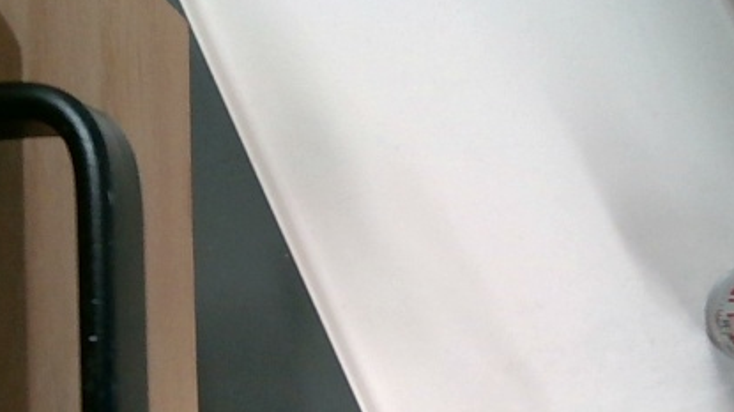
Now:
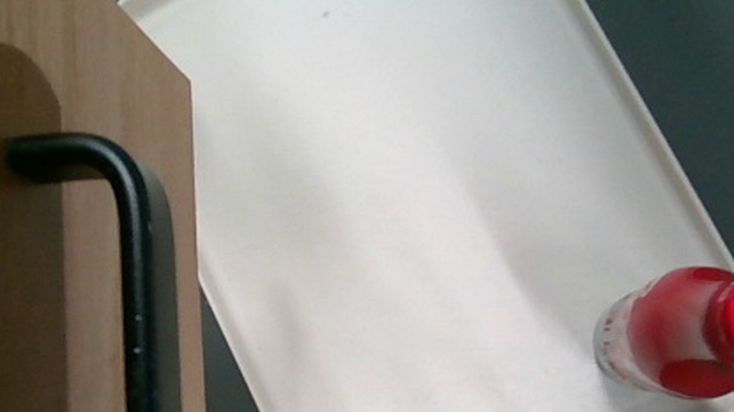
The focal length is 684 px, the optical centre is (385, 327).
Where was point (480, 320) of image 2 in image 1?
[583, 285]
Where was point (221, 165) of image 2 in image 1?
[307, 108]
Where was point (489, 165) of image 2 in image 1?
[600, 117]
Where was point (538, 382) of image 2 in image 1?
[643, 353]
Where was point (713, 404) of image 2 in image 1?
out of view
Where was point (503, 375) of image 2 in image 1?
[605, 344]
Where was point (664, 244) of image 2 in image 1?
out of view
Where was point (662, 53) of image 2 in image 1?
out of view
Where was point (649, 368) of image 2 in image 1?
out of view
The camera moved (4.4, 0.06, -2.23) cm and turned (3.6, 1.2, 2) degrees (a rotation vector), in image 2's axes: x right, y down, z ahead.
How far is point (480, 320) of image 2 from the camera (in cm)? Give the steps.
Same point in image 1: (583, 285)
Lens distortion: small
Corrected for the turn = (583, 285) rotated by (-3.6, -1.2, -2) degrees = (566, 322)
Disparity in x = 566 - 480 = 86 px
Pixels from centre = 566 - 385 = 181 px
Depth = (focal length × move right - pixels from centre × move ahead) / disparity = (684 × 4.4 - 181 × (-2.23)) / 86 = (3009.6 - (-403.63)) / 86 = 3413.23 / 86 = 39.7 cm
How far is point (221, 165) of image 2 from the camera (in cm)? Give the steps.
Same point in image 1: (307, 108)
Lens distortion: small
Corrected for the turn = (307, 108) rotated by (-3.6, -1.2, -2) degrees = (287, 157)
Disparity in x = 287 - 221 = 66 px
Pixels from centre = 287 - 385 = -98 px
Depth = (focal length × move right - pixels from centre × move ahead) / disparity = (684 × 4.4 - (-98) × (-2.23)) / 66 = (3009.6 - 218.54) / 66 = 2791.06 / 66 = 42.3 cm
